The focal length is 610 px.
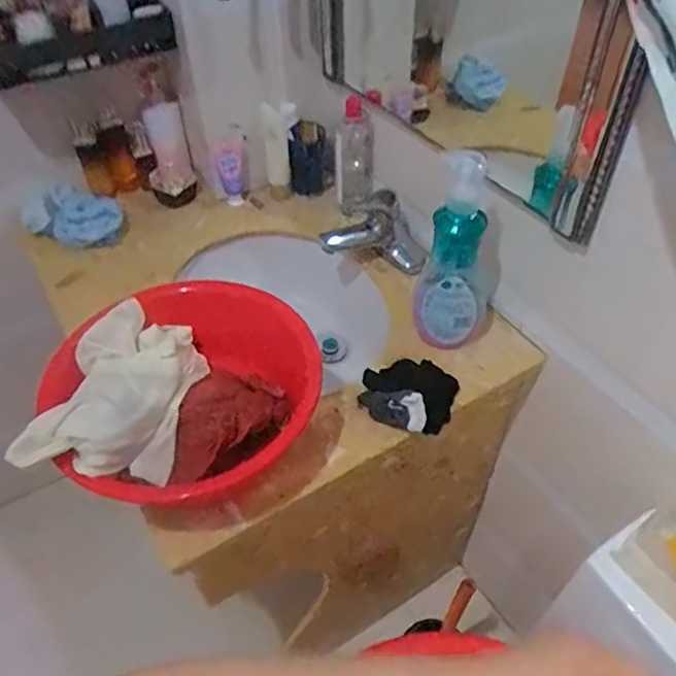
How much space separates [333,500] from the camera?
84.9cm

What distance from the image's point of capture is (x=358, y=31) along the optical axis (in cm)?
107.9

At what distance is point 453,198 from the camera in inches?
29.25

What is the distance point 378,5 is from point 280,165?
349 millimetres

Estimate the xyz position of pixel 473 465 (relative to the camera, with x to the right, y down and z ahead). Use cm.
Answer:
(23.9, 22.4, 108.0)

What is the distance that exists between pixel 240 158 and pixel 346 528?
0.68 meters

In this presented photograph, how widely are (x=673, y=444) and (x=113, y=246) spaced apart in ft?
3.02

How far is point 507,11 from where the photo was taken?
1.44 meters

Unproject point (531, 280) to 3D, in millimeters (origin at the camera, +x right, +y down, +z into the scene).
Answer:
(280, -83, 889)

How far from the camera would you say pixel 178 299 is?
2.578 ft

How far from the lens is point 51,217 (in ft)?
3.71

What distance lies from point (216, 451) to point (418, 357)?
1.077ft

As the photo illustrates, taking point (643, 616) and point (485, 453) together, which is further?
point (485, 453)

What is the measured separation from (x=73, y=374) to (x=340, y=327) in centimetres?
49.3

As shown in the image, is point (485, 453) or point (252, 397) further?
point (485, 453)

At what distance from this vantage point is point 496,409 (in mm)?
967

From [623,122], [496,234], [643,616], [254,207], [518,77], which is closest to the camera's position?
[623,122]

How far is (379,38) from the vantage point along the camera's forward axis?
1.19m

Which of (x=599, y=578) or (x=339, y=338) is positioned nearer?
(x=599, y=578)

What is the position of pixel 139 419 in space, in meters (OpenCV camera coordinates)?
(-0.211, 0.087, 0.653)

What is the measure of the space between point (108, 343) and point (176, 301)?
3.93 inches

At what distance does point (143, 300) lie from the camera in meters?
0.77

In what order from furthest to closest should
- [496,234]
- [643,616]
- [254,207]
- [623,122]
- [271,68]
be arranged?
[254,207]
[271,68]
[496,234]
[643,616]
[623,122]
